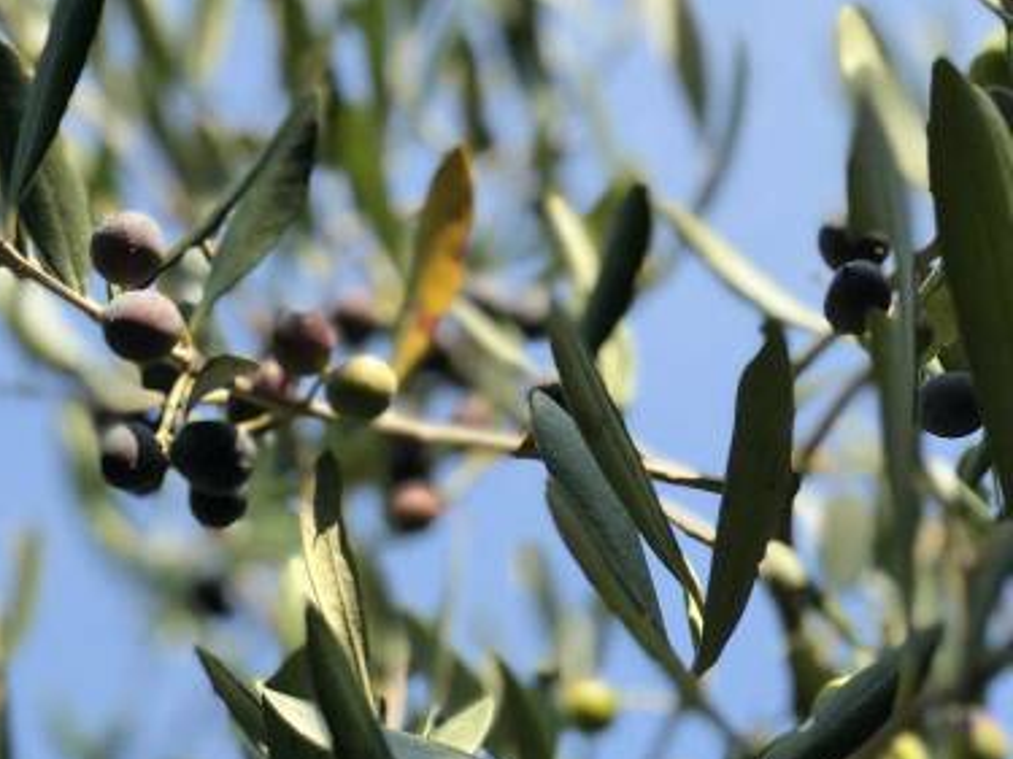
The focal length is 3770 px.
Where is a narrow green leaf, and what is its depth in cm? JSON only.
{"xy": [892, 336], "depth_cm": 39.4}
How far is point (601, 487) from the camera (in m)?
0.463
